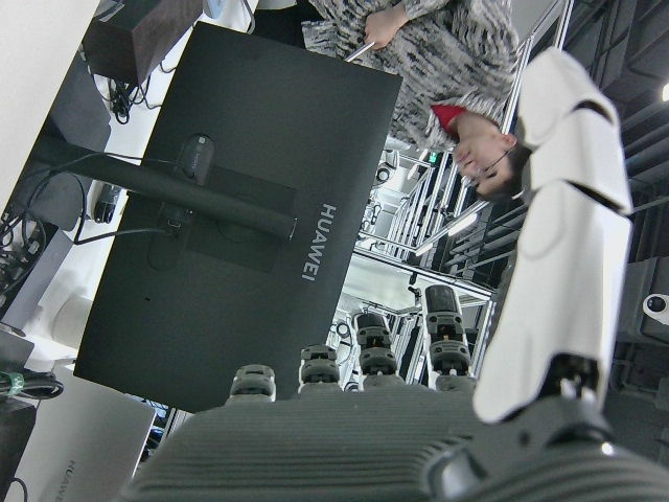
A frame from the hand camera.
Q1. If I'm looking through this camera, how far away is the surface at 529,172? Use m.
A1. roughly 0.094 m

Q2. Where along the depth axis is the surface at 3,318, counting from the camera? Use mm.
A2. roughly 607 mm

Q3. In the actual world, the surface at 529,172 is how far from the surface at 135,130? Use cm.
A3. roughly 84.5 cm

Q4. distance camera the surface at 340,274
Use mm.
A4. roughly 660 mm

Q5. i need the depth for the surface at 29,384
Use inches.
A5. roughly 23.3 in

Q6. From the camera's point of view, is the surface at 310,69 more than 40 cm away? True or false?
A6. true

